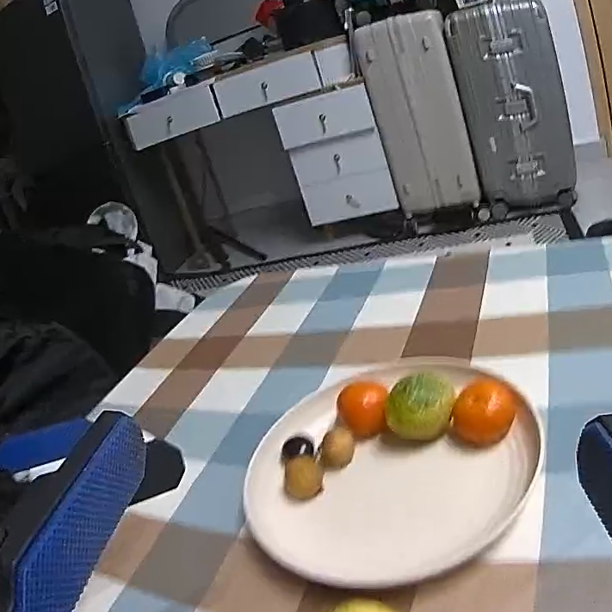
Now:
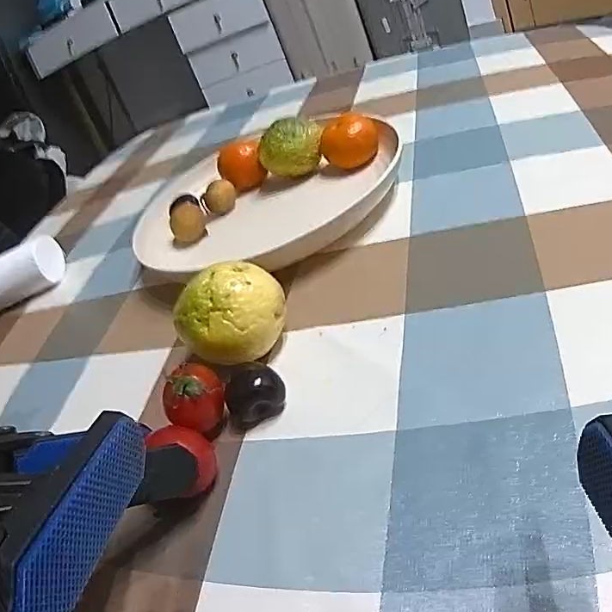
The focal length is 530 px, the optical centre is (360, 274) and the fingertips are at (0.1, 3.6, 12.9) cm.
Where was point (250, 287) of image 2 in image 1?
out of view
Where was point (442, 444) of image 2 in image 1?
out of view
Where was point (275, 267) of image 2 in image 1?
[402, 585]
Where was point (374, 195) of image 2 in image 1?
[510, 517]
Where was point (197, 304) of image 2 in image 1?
out of view
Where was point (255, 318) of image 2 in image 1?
out of view
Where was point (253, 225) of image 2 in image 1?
[374, 503]
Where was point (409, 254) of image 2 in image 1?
[537, 579]
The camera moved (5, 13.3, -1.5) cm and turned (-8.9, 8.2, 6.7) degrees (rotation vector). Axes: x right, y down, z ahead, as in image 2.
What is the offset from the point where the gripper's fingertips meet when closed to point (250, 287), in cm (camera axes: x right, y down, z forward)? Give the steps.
Match in image 1: out of view, so can't triangulate
Estimated depth ≈ 24.2 cm
Right of the camera = (x - centre x) × depth / focal length = (250 - 360) × 24.2 / 530 = -5.0 cm
Down from the camera = (y - centre y) × depth / focal length = (287 - 274) × 24.2 / 530 = 0.6 cm
From the fingertips = (right, down, depth) - fingertips = (-5.0, 0.6, 24.2) - (0.1, 3.6, 12.9) = (-5.1, -3.0, 11.3) cm
Between the fingers? no
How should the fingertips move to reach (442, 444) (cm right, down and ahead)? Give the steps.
Match in image 1: out of view, so can't triangulate
Estimated depth ≈ 19.1 cm
Right of the camera ≈ 3.1 cm
Down from the camera ≈ 6.4 cm
From the fingertips = (right, down, depth) - fingertips = (3.1, 6.4, 19.1) - (0.1, 3.6, 12.9) = (3.0, 2.8, 6.2) cm
Between the fingers? no
